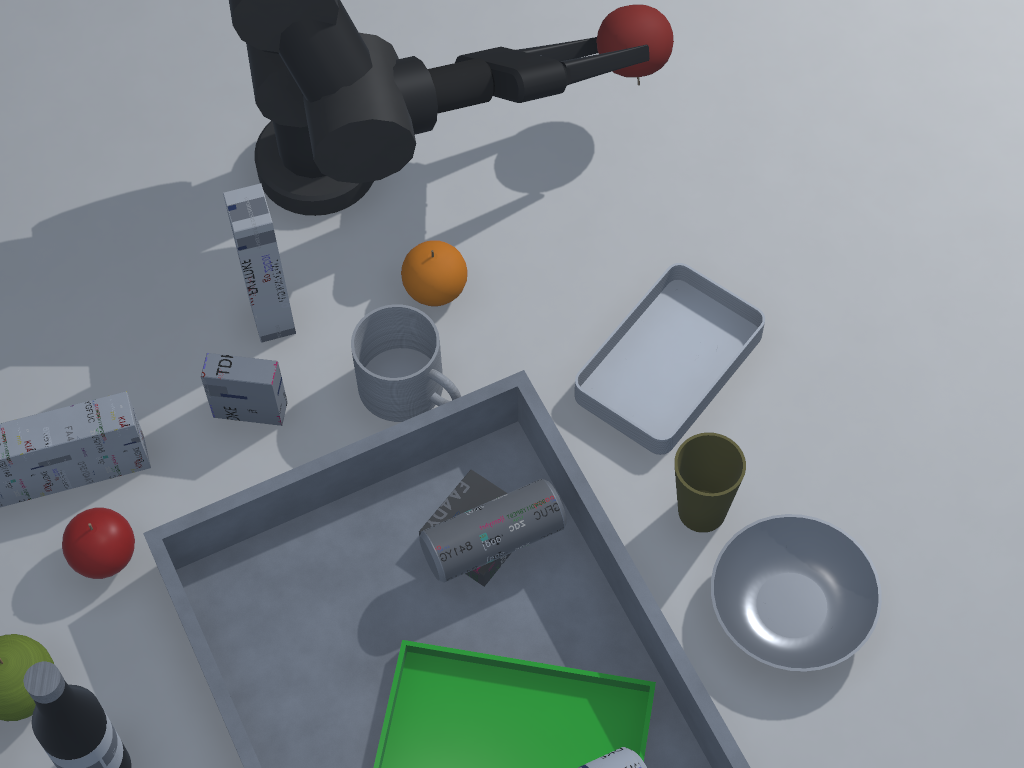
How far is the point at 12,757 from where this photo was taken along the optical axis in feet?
5.762

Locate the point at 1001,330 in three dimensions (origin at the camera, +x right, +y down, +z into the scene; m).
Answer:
(0.509, -0.056, 1.972)

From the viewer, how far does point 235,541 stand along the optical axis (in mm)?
1853

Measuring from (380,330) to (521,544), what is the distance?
28.4 centimetres

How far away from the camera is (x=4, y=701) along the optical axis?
1720mm

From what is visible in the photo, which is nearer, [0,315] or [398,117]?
[398,117]

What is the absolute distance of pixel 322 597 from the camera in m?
1.829

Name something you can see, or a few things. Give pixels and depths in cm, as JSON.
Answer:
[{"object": "tray", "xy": [669, 358], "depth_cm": 195.7}, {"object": "mug", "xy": [398, 355], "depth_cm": 196.1}]

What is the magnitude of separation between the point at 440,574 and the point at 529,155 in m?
0.542

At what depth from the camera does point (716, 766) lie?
1722 mm

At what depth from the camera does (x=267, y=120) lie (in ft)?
6.951

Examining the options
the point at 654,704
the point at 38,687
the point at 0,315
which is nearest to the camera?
the point at 38,687

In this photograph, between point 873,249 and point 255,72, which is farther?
point 873,249

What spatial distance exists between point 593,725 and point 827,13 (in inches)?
35.64

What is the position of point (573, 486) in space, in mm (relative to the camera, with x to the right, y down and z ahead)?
(59, 98, 1807)

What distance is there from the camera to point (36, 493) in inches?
74.03

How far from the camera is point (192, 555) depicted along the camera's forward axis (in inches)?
72.30

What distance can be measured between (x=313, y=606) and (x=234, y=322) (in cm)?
33.8
